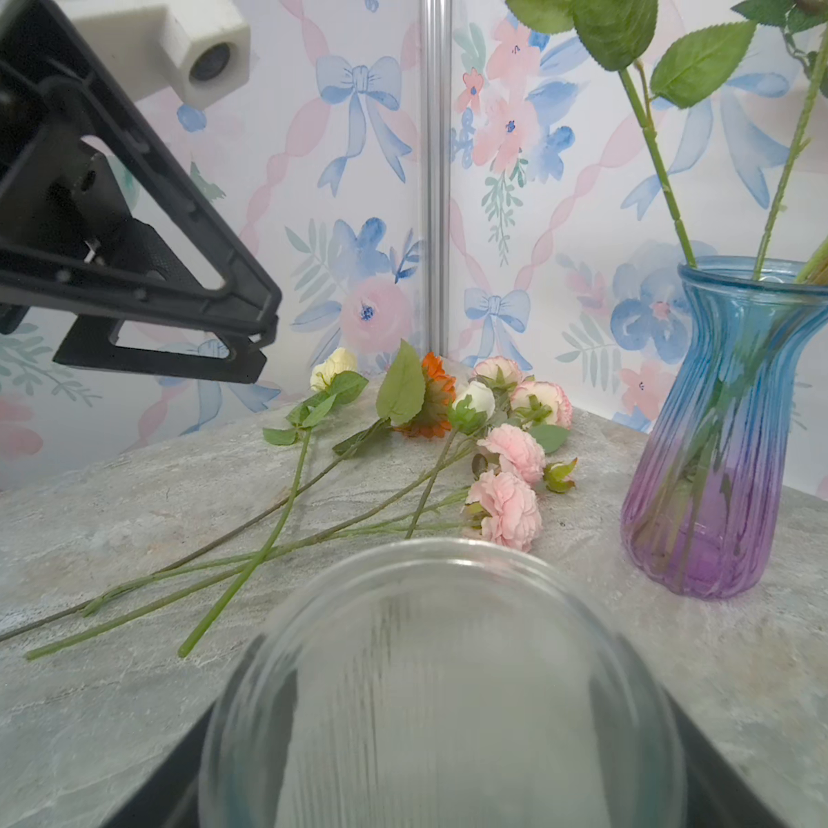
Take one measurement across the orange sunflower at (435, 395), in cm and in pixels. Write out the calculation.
Actual span ~ 7.9 cm
Endpoints: (423, 436), (444, 370)
Span in pixels = sqrt((444 - 423)**2 + (436 - 370)**2) = 69 px
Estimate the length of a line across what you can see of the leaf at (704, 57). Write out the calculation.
Actual span ~ 3.4 cm
Endpoints: (679, 39), (730, 76)
Span in pixels = sqrt((730 - 679)**2 + (76 - 39)**2) = 63 px
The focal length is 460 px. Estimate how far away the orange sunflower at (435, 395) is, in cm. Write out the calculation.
Distance = focal length * actual span / span in pixels = 460 * 7.9 / 69 = 52.7 cm
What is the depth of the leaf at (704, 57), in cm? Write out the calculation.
Distance = focal length * actual span / span in pixels = 460 * 3.4 / 63 = 24.8 cm
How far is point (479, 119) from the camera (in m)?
0.695
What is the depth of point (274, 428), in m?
0.580
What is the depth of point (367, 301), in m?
0.763
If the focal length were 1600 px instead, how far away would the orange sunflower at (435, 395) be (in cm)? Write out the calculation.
Distance = focal length * actual span / span in pixels = 1600 * 7.9 / 69 = 183.2 cm
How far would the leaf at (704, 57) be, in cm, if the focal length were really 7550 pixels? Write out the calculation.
Distance = focal length * actual span / span in pixels = 7550 * 3.4 / 63 = 407.5 cm
